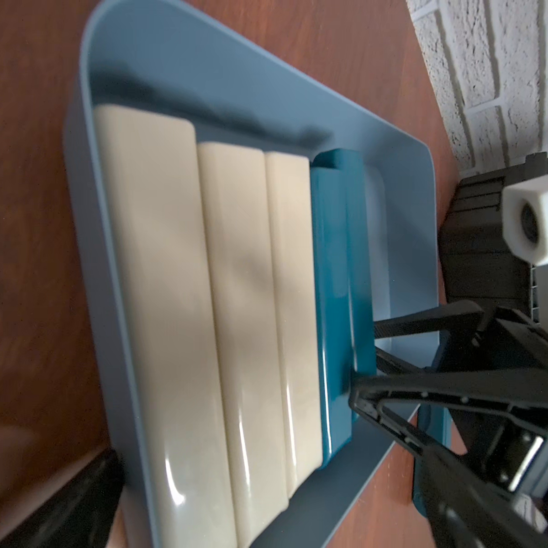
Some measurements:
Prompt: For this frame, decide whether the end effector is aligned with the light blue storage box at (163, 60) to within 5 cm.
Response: no

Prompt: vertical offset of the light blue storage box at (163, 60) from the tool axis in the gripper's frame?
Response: up by 10.2 cm

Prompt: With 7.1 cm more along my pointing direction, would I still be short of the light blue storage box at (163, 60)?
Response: no

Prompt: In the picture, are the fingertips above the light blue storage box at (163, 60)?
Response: no

